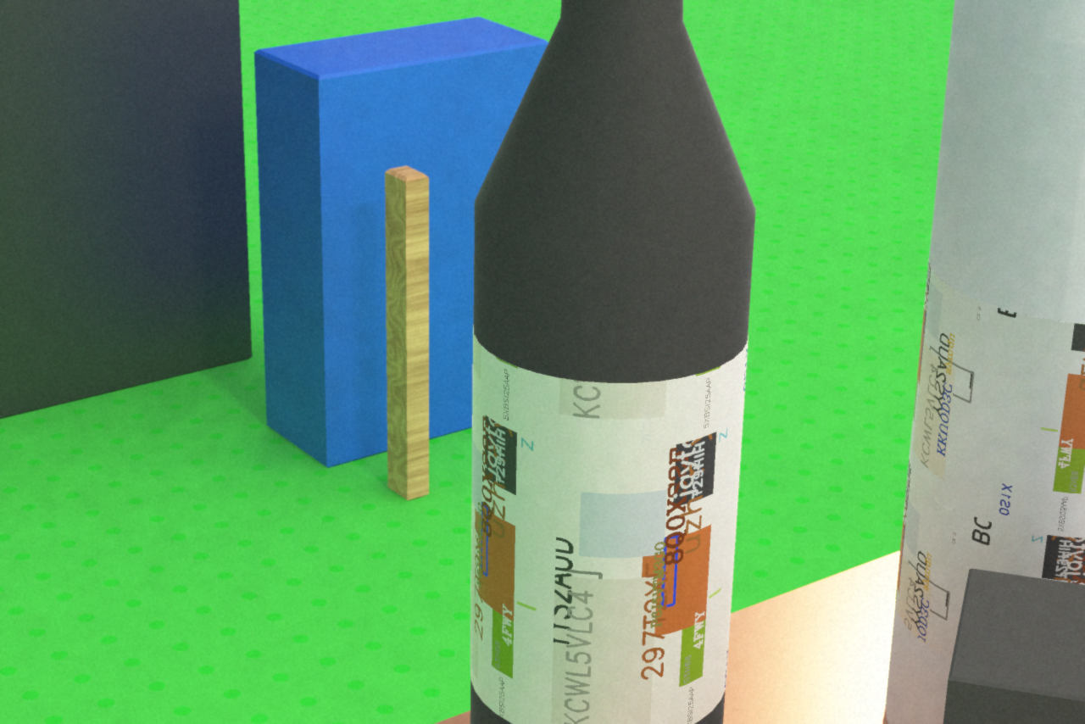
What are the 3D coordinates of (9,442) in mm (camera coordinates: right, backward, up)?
(-661, -2572, -99)

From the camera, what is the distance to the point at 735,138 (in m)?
3.85

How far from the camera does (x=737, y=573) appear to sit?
90.41 inches

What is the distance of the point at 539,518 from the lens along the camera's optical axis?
0.56m

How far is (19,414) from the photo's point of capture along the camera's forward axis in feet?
8.69

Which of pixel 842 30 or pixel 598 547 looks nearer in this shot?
pixel 598 547

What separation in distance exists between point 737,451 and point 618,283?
0.07 metres

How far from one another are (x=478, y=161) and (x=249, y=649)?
27.27 inches

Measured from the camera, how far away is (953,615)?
2.040ft

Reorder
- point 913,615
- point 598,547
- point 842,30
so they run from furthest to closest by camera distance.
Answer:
point 842,30, point 913,615, point 598,547

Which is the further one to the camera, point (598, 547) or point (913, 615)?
point (913, 615)

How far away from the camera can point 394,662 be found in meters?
2.11

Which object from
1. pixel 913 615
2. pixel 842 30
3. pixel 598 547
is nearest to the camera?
pixel 598 547

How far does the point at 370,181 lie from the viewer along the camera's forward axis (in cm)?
241.5

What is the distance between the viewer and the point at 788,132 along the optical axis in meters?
3.90

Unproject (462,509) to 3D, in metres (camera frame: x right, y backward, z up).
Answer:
(-0.094, -2.426, -0.173)

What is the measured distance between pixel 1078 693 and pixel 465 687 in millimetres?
1591

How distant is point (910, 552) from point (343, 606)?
1619 millimetres

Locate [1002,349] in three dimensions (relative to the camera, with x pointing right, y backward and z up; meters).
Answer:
(0.130, -0.584, 0.003)

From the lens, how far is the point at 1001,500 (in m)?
0.60

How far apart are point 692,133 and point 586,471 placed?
0.09 m

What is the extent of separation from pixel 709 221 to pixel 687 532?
88mm
